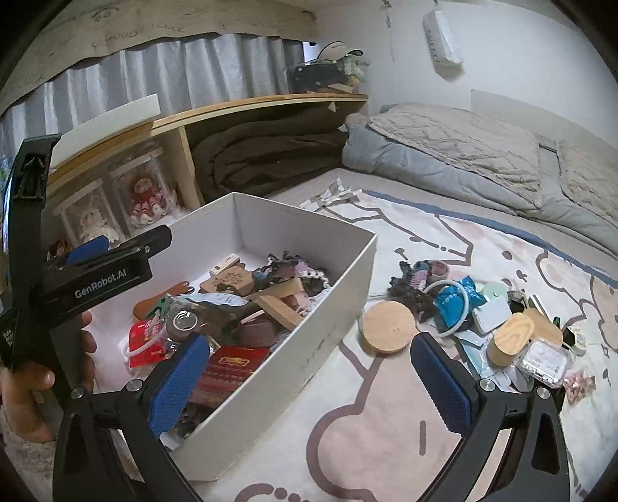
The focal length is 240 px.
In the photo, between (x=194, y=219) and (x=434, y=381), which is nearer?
(x=434, y=381)

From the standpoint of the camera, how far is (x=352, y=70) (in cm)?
83.3

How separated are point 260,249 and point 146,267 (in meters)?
0.31

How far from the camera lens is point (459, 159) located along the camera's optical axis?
2.062ft

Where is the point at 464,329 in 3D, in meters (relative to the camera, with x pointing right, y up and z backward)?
(0.199, -0.083, -0.258)

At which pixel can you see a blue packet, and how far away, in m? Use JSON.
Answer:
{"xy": [458, 303], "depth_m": 0.261}

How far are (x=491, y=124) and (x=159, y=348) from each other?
1205mm

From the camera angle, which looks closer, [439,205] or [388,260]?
[388,260]

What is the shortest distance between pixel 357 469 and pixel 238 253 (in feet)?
1.29

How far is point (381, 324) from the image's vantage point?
0.28 meters

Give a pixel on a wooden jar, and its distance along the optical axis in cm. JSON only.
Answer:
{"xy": [510, 342], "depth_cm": 19.8}

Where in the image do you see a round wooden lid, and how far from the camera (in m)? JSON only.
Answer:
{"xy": [388, 326], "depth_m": 0.273}

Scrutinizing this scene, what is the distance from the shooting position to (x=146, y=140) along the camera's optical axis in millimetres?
448

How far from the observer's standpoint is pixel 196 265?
14.57 inches

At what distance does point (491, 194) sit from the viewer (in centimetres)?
57.6

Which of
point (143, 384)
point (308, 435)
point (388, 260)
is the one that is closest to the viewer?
point (143, 384)

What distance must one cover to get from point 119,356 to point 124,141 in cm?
44.4

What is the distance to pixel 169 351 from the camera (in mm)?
238

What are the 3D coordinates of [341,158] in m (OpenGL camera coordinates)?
(0.116, 0.411, -0.838)

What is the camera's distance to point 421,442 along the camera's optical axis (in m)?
0.17
